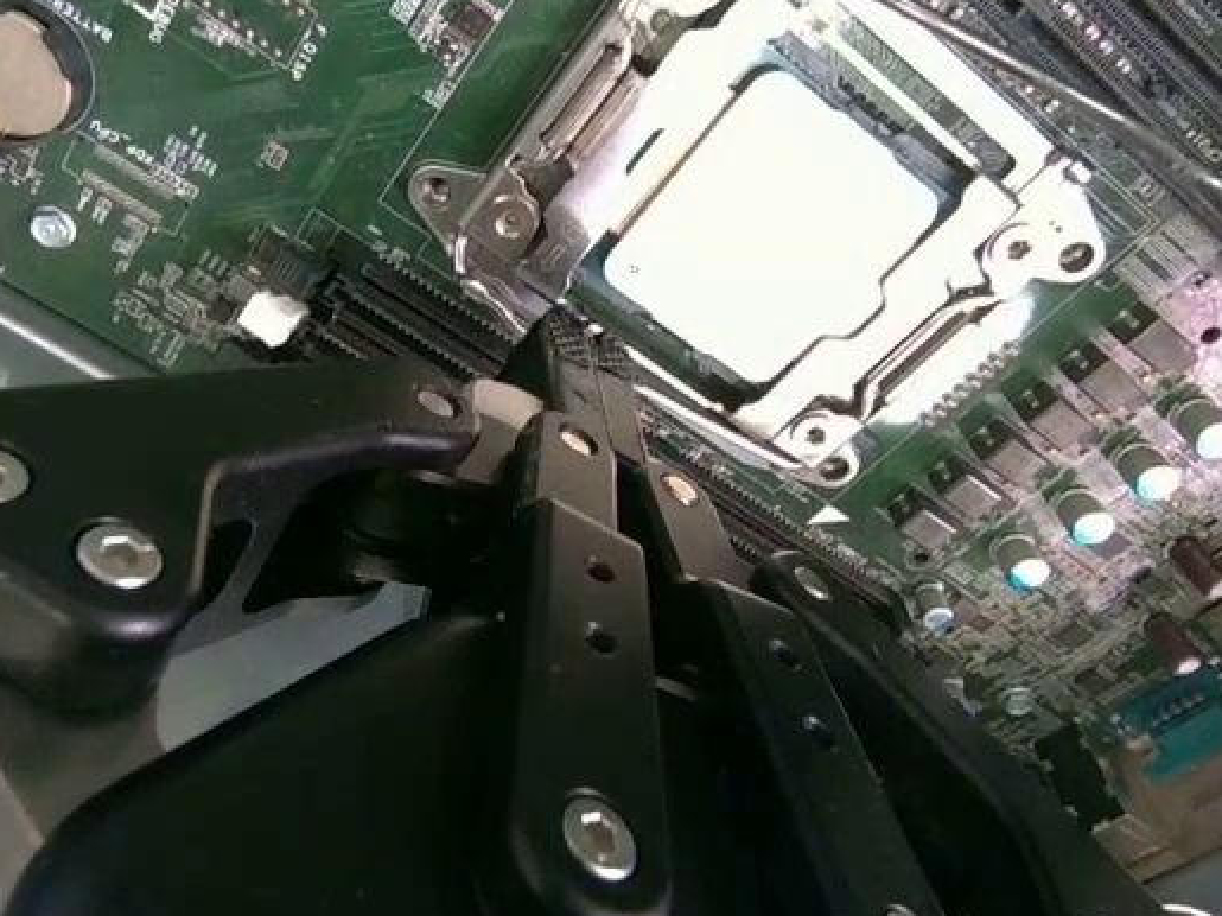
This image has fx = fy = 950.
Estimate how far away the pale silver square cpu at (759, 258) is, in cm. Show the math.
Actual span ≈ 4.3 cm
Edges: (690, 343), (865, 131)
Apparent span = √((865 − 690)² + (343 − 131)²) = 275 px
Distance = focal length × actual span ÷ apparent span = 950 × 4.3 ÷ 275 = 14.9 cm
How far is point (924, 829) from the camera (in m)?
0.09
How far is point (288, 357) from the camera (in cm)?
16.8
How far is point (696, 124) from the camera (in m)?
0.14
